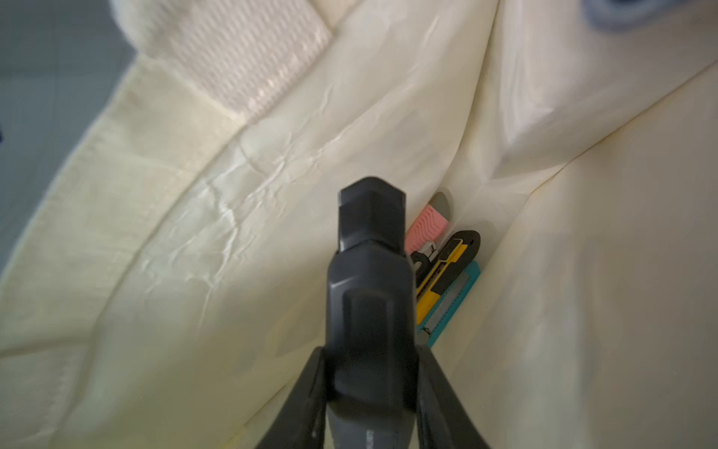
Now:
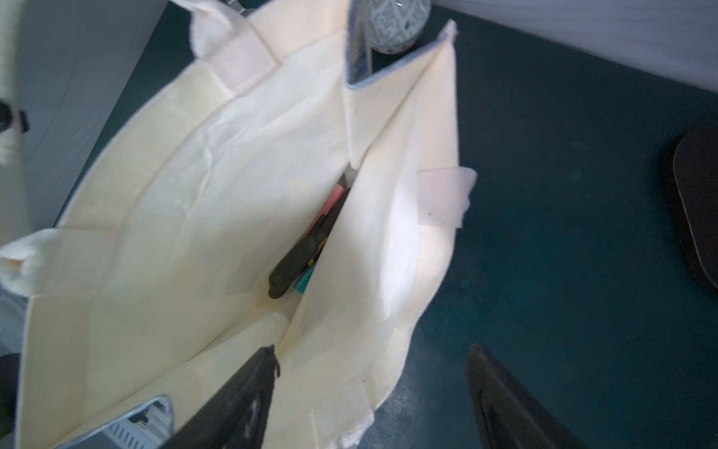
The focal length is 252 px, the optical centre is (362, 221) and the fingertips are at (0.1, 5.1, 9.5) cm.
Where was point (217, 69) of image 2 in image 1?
[194, 70]
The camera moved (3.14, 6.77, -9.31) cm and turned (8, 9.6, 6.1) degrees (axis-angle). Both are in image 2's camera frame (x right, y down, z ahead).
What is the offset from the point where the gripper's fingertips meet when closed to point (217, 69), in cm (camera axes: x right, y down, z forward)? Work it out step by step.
Same point in image 1: (194, 70)
Lens distortion: small
Corrected for the turn = (194, 70) rotated by (-8, -9.6, -6.1) degrees = (125, 119)
Disparity in x = 125 - 217 = -92 px
Pixels from centre = 125 - 362 = -237 px
Depth = (focal length · move right - pixels from centre · move ahead) / disparity = (252 · 3.14 - (-237) · (-9.31)) / (-92) = (791.28 - 2206.47) / (-92) = -1415.19 / (-92) = 15.4 cm
Right of the camera ≈ -8.9 cm
Down from the camera ≈ -8.7 cm
From the fingertips = (right, down, depth) - fingertips = (-8.9, -8.7, 15.4) - (0.1, 5.1, 9.5) = (-9.0, -13.8, 5.9) cm
If I closed now, would that point be between the fingertips? no
